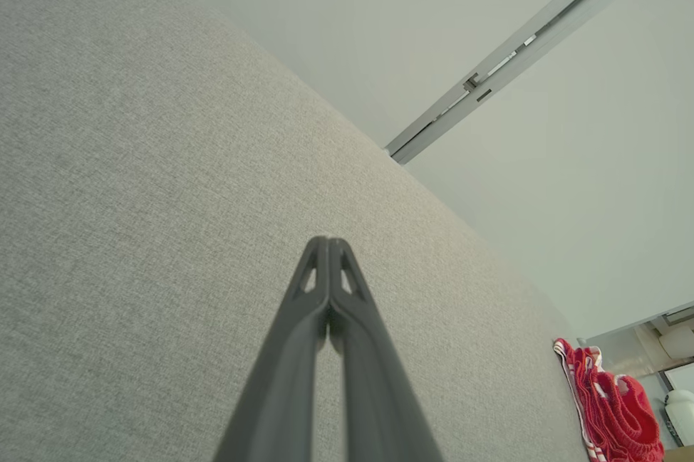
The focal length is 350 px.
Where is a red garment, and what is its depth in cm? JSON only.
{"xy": [619, 426], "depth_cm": 42.4}
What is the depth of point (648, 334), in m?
3.396
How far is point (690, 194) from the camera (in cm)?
82.4
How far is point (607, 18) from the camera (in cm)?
63.6
